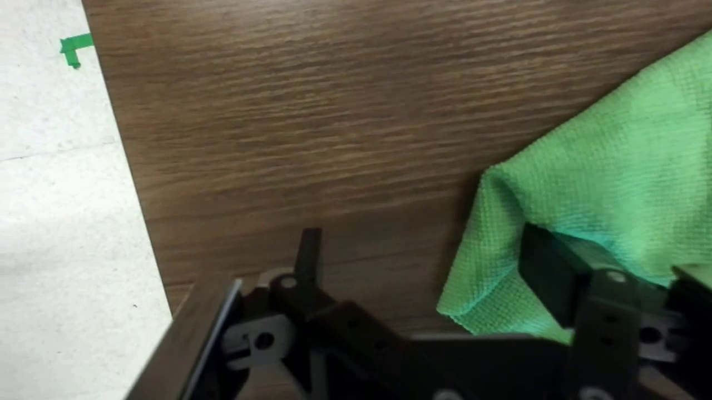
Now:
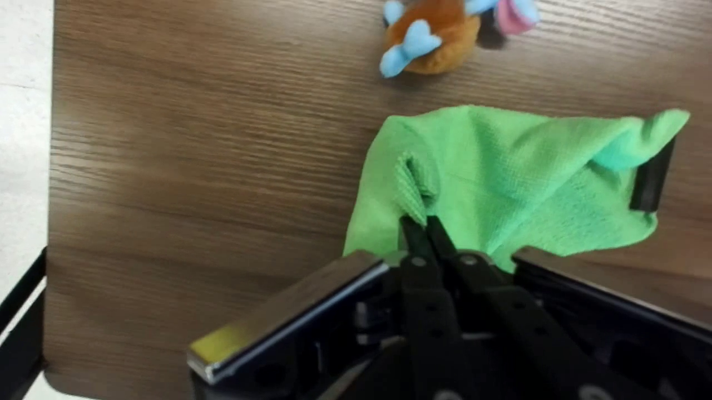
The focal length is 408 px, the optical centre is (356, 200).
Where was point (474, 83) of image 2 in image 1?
out of view
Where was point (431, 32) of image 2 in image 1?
out of view
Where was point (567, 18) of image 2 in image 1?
out of view
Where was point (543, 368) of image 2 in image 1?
on the gripper
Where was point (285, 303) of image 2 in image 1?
on the gripper
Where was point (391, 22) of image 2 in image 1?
out of view
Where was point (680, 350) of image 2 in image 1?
on the gripper
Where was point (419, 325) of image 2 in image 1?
on the gripper
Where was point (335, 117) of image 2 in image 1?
[548, 55]
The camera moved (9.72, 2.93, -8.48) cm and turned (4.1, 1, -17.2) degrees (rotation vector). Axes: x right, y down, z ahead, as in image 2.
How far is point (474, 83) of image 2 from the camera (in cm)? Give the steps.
Match in image 1: out of view, so can't triangulate
Depth by eye ~ 24.2 cm
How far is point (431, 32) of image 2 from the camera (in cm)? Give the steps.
Match in image 1: out of view, so can't triangulate
Depth by eye ~ 20.2 cm
